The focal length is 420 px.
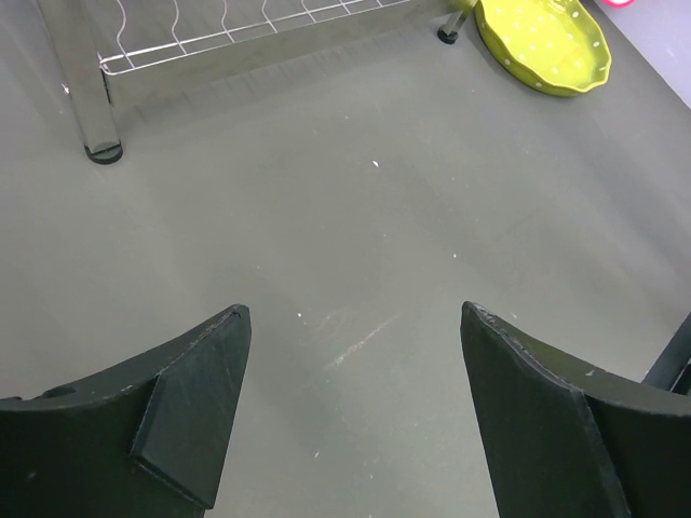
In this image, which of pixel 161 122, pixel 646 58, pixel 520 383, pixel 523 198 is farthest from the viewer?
pixel 646 58

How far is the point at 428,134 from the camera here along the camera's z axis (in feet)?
1.343

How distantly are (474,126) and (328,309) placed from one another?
0.258 metres

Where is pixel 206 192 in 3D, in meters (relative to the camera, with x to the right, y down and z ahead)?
(-0.107, -0.050, 0.313)

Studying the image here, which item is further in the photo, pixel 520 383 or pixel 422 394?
pixel 422 394

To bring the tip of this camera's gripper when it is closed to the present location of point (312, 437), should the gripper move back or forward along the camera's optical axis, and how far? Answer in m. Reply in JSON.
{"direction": "forward", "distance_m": 0.125}

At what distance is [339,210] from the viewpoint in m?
0.344

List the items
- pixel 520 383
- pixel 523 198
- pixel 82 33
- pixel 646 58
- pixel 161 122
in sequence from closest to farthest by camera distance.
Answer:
pixel 520 383, pixel 82 33, pixel 161 122, pixel 523 198, pixel 646 58

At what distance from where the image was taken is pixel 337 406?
0.941 ft

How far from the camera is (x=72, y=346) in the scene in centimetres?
24.9

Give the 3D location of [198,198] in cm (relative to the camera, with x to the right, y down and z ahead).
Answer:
(-11.2, -4.5, 30.8)

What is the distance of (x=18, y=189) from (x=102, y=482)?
283 millimetres

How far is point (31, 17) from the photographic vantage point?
12.53 inches

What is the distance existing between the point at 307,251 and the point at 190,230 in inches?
3.35

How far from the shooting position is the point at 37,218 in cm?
26.8

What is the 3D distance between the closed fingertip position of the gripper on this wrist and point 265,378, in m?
0.153

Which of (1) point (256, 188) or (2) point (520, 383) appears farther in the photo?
(1) point (256, 188)

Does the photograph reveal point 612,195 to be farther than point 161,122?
Yes

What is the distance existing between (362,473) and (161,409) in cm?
22.7

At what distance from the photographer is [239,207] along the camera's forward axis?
0.317 meters

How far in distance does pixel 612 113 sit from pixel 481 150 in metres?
0.237

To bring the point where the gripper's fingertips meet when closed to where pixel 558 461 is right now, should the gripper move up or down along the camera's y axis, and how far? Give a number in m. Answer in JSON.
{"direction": "down", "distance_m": 0.018}

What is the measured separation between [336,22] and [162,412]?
32.4 cm

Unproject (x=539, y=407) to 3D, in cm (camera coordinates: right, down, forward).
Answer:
(3.8, 3.0, 8.4)

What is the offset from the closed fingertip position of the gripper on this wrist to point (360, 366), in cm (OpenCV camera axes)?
(0.6, 5.7, 15.3)

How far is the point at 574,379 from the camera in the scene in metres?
0.080

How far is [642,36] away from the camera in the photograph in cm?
62.9
